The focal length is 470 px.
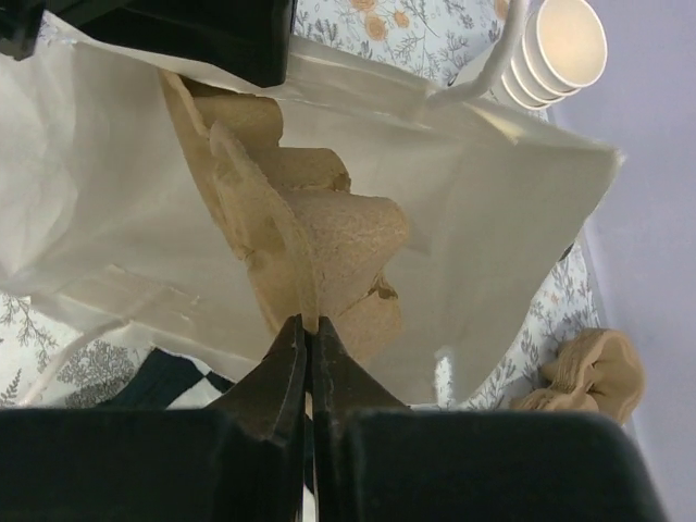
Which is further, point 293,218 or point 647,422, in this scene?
point 647,422

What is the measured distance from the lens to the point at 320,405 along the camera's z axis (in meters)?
0.081

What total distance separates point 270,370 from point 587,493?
2.87 inches

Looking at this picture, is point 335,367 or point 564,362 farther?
point 564,362

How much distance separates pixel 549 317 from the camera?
637 millimetres

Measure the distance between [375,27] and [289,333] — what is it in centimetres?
50.8

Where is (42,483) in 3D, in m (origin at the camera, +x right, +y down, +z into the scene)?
(-0.020, 0.014, 0.029)

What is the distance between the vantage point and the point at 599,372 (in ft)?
2.027

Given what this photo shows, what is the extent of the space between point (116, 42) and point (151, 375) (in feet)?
0.895

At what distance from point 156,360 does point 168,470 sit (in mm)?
363

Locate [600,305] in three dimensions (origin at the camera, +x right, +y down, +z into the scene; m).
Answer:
(0.352, 0.062, 0.683)

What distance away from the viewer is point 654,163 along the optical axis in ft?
1.919

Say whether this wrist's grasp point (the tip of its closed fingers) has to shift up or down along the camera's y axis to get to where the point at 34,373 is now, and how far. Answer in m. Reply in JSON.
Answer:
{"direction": "down", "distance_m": 0.074}

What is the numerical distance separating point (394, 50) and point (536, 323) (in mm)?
384

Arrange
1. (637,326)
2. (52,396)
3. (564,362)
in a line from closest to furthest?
(52,396) → (564,362) → (637,326)

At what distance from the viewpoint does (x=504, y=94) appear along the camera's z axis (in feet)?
1.581

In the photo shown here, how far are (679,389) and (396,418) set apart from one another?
75.9 cm

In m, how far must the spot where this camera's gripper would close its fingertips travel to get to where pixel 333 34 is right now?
0.453

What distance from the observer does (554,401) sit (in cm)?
53.3

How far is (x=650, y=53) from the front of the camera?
1.811ft

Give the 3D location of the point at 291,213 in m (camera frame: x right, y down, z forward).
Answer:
(-0.016, -0.013, 0.133)

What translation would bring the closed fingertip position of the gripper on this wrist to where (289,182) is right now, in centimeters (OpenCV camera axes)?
(-0.7, -4.5, 0.3)

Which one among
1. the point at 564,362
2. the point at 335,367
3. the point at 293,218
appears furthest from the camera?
the point at 564,362

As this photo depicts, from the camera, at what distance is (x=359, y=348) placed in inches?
6.54

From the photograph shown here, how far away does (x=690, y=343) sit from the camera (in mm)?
612

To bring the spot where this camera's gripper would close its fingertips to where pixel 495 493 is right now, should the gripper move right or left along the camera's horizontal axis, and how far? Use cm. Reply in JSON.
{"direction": "right", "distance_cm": 2.2}

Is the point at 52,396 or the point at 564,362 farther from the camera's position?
the point at 564,362
